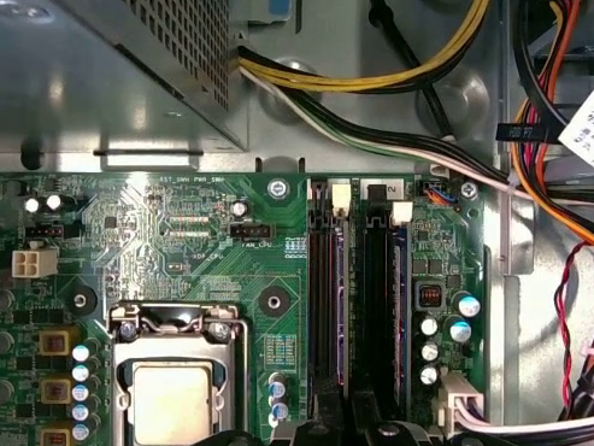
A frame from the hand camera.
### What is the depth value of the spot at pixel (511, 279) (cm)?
Depth: 19.0 centimetres.

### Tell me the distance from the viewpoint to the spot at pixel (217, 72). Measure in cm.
About 13.7 centimetres from the camera.

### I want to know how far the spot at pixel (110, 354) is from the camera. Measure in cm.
Estimated at 18.4 centimetres.

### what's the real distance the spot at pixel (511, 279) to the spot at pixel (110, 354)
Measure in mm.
My estimate is 160 millimetres.

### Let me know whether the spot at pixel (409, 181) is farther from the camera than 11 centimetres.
yes

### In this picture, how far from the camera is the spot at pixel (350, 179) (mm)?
It's roughly 175 millimetres from the lens.

